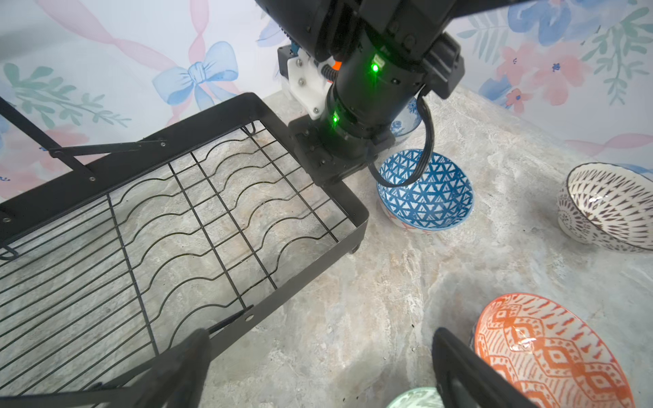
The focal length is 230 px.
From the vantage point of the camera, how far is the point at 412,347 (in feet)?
0.82

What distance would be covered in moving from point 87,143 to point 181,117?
14.0 centimetres

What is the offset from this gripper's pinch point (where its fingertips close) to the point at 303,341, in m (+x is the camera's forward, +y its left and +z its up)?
(0.159, 0.019, -0.085)

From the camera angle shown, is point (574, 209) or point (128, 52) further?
point (128, 52)

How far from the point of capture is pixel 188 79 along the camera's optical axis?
0.39 meters

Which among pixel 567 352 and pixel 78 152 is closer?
pixel 567 352

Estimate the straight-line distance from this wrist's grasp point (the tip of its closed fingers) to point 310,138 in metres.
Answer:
0.17

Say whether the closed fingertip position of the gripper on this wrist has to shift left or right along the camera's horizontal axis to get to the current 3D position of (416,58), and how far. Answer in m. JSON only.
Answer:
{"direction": "right", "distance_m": 0.054}

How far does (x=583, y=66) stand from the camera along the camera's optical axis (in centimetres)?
38.6

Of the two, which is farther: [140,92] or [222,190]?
[140,92]

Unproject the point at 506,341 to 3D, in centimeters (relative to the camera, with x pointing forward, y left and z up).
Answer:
(24.0, -19.6, -12.9)

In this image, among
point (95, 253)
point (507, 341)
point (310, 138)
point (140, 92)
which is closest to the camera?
point (310, 138)

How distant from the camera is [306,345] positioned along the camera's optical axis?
0.25 metres

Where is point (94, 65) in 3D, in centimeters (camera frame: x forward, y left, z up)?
(31.3, 31.1, 18.5)

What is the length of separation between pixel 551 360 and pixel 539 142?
337mm

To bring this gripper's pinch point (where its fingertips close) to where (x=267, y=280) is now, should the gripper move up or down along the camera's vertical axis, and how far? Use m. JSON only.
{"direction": "down", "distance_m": 0.026}

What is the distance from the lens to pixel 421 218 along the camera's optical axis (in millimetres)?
314

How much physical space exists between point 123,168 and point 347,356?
0.38 meters

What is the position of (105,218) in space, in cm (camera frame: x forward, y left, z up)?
(30.9, 29.3, -1.0)

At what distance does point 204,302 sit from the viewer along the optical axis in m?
0.26

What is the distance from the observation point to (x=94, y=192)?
0.32 m

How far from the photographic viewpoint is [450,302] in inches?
10.64

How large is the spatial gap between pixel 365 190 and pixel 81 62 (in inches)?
16.54

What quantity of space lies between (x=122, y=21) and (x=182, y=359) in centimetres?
42.3

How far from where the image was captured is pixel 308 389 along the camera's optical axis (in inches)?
9.15

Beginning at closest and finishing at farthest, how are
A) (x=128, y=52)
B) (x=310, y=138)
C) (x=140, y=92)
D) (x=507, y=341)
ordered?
(x=310, y=138) < (x=507, y=341) < (x=128, y=52) < (x=140, y=92)

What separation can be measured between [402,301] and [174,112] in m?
0.47
